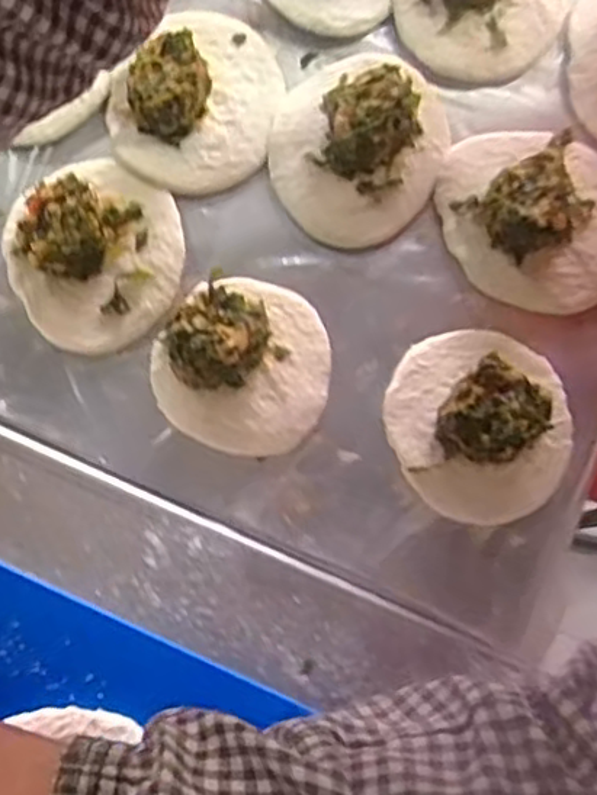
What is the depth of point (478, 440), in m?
0.37
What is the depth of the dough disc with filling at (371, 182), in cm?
41.4
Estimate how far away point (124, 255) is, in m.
0.39
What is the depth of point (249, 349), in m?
0.38
